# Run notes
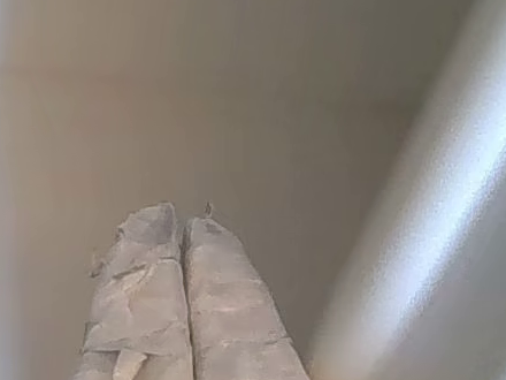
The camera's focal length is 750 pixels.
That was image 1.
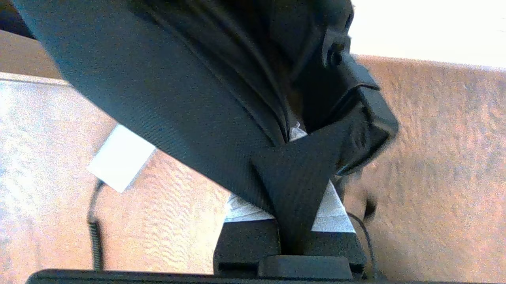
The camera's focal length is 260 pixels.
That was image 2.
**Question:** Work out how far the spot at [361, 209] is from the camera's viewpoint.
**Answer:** 72.5 centimetres

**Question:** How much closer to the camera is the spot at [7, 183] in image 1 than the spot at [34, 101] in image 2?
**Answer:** 14.4 centimetres

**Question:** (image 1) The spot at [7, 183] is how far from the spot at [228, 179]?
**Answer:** 17.8 centimetres

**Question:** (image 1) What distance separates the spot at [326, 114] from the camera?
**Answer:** 74.6 centimetres

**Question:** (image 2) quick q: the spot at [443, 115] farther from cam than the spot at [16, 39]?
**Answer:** Yep

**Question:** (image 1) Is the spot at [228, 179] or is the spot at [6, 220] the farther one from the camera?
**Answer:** The spot at [228, 179]

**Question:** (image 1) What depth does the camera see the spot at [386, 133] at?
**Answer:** 74.1 centimetres

